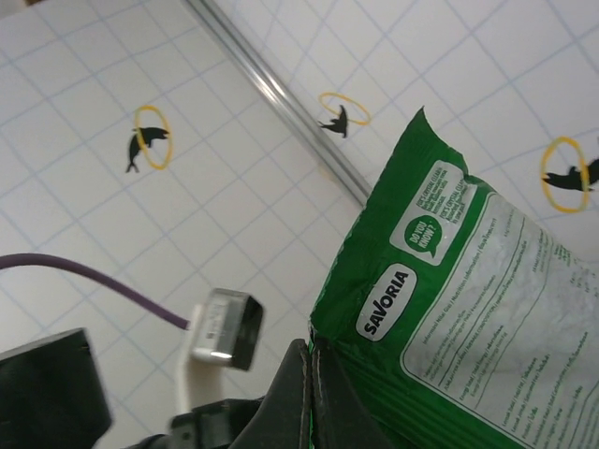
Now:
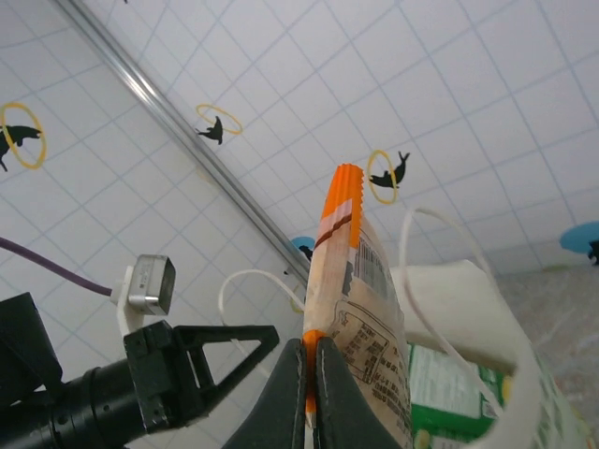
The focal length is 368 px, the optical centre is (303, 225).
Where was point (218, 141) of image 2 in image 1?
[343, 134]
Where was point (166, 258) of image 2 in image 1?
[246, 296]
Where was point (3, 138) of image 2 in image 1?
[135, 141]
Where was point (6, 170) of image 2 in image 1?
[137, 171]
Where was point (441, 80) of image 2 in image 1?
out of view
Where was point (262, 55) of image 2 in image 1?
[397, 23]
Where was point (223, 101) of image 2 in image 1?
[348, 87]
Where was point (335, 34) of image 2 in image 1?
out of view
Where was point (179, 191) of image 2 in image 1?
[299, 191]
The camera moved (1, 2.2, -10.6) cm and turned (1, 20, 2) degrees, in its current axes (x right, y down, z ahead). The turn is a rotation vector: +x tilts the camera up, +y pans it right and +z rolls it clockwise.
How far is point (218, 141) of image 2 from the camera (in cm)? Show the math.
In image 1: (343, 134)
Lens distortion: small
Corrected for the turn = (343, 134) rotated by (-1, -20, -2) degrees = (210, 140)
Shift in x = 210 - 218 = -8 px, too small to triangulate
Depth by eye ≈ 76.2 cm
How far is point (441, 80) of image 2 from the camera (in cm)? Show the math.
In image 1: out of view, so can't triangulate
Depth by eye ≈ 47.5 cm
